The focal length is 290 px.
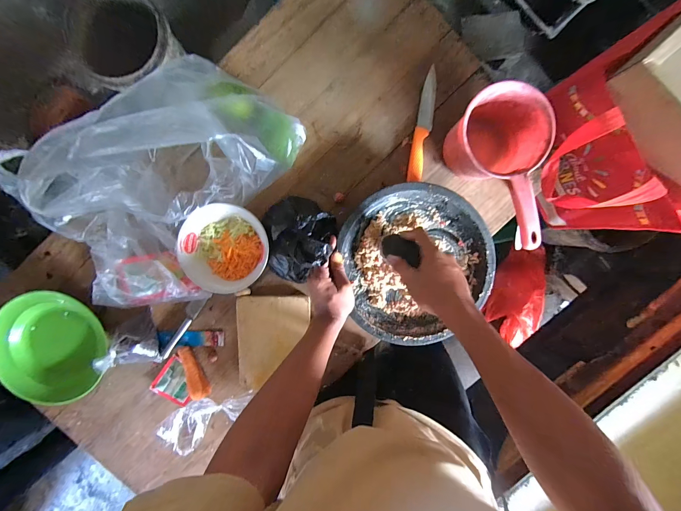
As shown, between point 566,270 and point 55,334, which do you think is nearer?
point 55,334

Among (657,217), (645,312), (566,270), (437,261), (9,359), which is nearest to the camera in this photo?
(437,261)

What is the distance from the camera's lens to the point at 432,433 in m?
0.453

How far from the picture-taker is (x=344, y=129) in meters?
0.557

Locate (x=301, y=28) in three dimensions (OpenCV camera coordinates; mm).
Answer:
(-72, -414, 532)

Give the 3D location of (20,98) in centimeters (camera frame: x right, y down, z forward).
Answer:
(-116.4, -57.2, 105.8)

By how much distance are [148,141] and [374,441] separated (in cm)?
47.2

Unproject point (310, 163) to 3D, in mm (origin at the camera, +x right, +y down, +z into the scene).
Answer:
(-57, -177, 560)

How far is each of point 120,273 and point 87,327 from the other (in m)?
0.151

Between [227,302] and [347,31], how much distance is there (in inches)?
21.97

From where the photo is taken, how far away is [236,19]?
1.350 meters

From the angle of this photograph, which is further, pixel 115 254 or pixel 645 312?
pixel 645 312

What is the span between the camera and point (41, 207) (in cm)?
37.5

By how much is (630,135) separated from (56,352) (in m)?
1.104

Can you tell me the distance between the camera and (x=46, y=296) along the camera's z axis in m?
0.542

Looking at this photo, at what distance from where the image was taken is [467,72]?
55.0cm

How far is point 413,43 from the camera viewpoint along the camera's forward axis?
54.0 centimetres

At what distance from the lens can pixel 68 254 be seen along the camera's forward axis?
57.2cm

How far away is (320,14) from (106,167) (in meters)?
0.448

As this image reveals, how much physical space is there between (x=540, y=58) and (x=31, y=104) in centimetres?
207.7

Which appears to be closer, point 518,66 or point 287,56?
point 287,56

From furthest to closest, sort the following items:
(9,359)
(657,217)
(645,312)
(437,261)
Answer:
(645,312)
(9,359)
(657,217)
(437,261)

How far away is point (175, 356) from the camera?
1.906 ft
